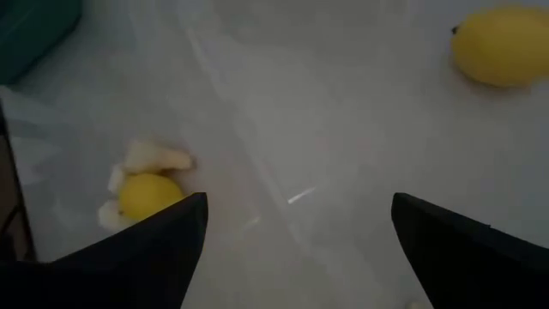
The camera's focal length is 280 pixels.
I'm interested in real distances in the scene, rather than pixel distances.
**Question:** What's the spatial distance between point (363, 166) and point (123, 206)? No need to be exact.
**Answer:** 21cm

**Question:** Is point (515, 152) out past 9.7cm from the camera? (yes/no)
**Answer:** yes

**Question:** what depth is point (66, 44) at
No need to be exact.
**Answer:** 39cm

**Question:** What's the distance between point (515, 152) and point (66, 44)? No need to be exact.
**Answer:** 53cm

